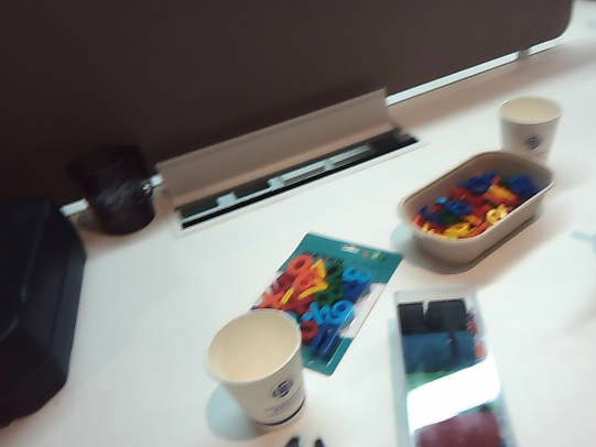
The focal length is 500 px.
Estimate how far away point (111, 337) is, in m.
0.535
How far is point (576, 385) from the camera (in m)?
0.422
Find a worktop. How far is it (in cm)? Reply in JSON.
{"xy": [136, 435], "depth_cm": 44.1}
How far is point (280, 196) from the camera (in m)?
0.699
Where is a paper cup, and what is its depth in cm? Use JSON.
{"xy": [258, 364], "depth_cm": 44.6}
